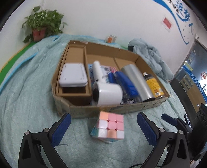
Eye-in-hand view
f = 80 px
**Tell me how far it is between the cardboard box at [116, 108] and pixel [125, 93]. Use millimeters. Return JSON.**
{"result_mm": 49}

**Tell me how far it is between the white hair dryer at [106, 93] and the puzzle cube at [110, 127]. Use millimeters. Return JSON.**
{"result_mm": 68}

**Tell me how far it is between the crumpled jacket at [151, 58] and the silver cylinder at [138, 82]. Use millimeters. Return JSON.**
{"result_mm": 449}

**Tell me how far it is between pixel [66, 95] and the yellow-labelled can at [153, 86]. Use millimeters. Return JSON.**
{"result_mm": 280}

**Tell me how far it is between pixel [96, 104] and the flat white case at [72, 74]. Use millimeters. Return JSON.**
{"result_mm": 90}

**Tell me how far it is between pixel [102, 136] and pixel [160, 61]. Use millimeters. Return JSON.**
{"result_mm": 692}

